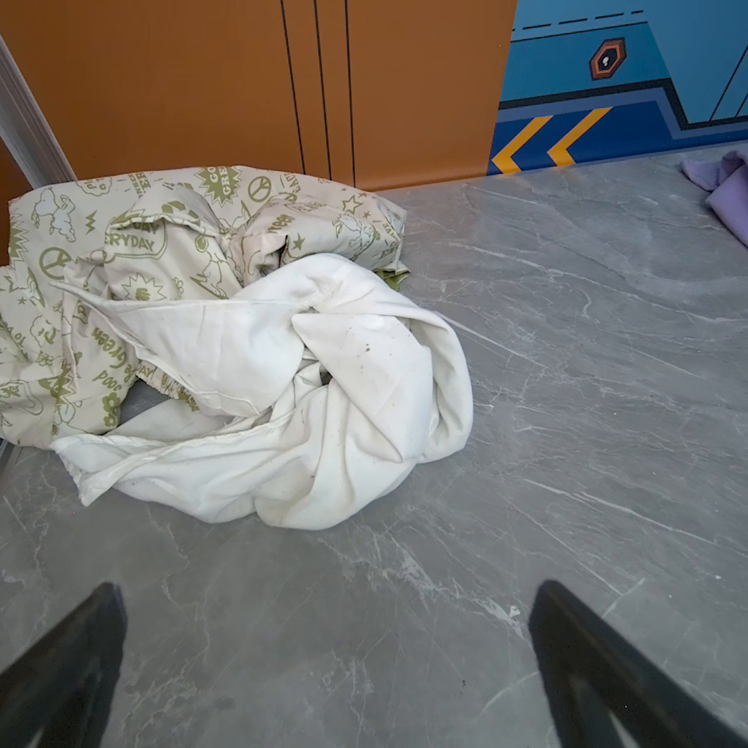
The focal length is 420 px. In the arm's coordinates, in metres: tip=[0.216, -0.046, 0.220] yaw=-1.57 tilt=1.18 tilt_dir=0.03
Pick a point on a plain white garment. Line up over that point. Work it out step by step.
Plain white garment: pixel (298, 388)
Where the gripper would land: (359, 699)
Error right in the image ≈ -0.035 m
Error up in the image ≈ 0.167 m
Image right, in the arm's axes = (cos(yaw), sin(yaw)) = (cos(-1.57), sin(-1.57)) = (0.001, -1.000)
Image up, in the arm's axes = (-sin(yaw), cos(yaw)) = (1.000, 0.001)
Move = error right × image right + error up × image up = -0.035 × (0.001, -1.000) + 0.167 × (1.000, 0.001) = (0.167, 0.035) m
Target = tip + move = (0.216, -0.046) + (0.167, 0.035) = (0.383, -0.011) m
Length of the move = √(0.167² + 0.035²) = 0.171 m
Lined up already (within 0.02 m)? 0.171 ≥ 0.02, so no
